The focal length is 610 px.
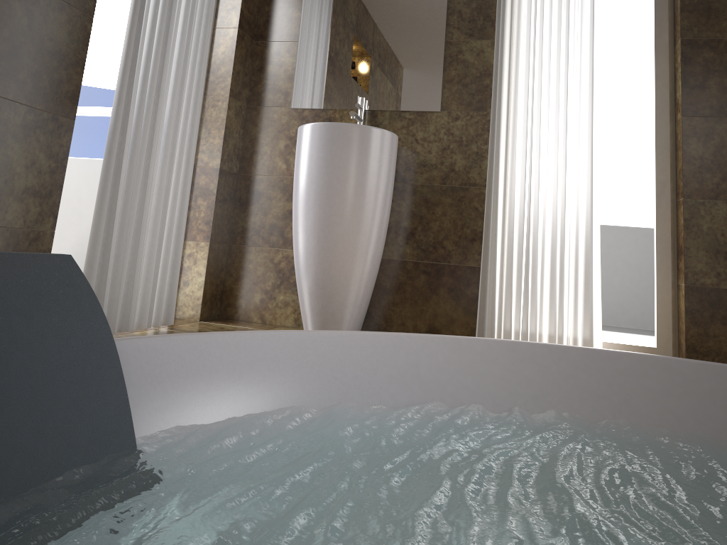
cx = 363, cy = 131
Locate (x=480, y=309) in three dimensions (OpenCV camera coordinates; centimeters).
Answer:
(51, 77, 265)

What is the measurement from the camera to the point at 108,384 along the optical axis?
84 cm

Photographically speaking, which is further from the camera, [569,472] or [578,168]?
[578,168]

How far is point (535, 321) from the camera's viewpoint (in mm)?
2595

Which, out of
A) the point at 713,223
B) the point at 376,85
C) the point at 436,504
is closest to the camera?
the point at 436,504

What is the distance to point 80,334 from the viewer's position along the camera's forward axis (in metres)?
0.84

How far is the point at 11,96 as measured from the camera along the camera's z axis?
1.76 m

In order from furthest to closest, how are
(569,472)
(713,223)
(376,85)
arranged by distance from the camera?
(376,85) > (713,223) > (569,472)

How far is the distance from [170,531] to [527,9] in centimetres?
268

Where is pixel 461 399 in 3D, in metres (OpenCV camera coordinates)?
(0.20, 0.55, 1.25)

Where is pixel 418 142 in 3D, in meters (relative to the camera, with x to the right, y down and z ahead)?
(0.26, 0.05, 2.94)

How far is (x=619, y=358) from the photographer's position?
1.33 m

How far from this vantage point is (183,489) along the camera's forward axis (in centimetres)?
70

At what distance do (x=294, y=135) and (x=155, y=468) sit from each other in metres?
2.39

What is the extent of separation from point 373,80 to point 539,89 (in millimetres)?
801

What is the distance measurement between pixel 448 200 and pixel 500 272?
1.30 feet

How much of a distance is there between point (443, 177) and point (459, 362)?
160 cm

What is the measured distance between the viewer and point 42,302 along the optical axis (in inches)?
32.1

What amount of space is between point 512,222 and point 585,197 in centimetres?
33

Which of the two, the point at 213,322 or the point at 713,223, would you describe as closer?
the point at 713,223

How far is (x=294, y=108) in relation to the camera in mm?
3138

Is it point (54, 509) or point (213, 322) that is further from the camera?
point (213, 322)

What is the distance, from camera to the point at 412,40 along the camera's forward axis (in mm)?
3045
